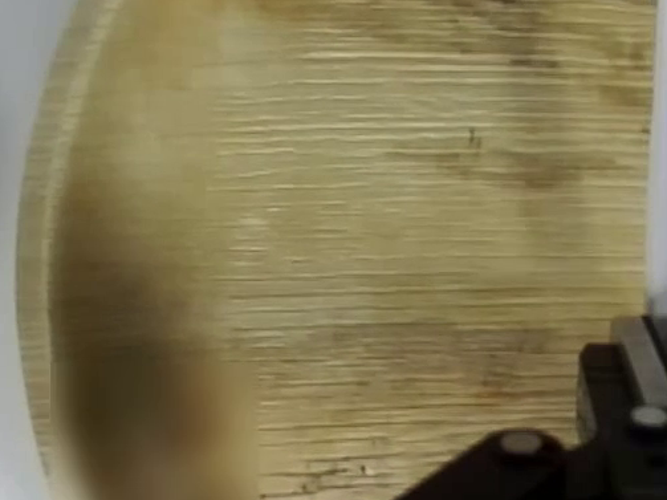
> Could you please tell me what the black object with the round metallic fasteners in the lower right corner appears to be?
A robot gripper
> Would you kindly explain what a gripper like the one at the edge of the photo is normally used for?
It is normally used for grasping and moving objects.
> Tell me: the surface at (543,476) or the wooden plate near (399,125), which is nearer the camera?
the surface at (543,476)
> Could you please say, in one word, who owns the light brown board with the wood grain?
Unknown
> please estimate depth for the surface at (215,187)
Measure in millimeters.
roughly 202 millimeters
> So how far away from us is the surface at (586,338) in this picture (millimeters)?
roughly 178 millimeters
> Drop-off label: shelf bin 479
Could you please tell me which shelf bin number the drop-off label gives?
Bin 479
